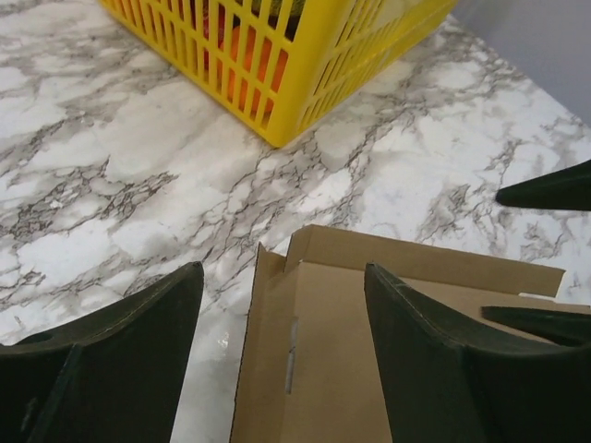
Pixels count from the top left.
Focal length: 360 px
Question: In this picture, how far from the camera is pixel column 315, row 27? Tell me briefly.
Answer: 8.7 inches, roughly.

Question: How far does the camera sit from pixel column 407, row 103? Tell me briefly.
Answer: Looks like 17.5 inches.

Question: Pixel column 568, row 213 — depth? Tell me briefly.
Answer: It's 16.6 inches away.

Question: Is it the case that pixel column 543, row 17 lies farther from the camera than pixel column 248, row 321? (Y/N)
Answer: Y

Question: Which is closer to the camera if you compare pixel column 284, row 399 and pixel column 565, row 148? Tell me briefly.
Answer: Pretty sure it's pixel column 284, row 399.

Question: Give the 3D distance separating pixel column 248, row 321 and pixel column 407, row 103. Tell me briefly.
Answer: Roughly 13.4 inches.

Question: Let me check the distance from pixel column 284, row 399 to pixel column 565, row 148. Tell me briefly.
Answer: roughly 19.9 inches

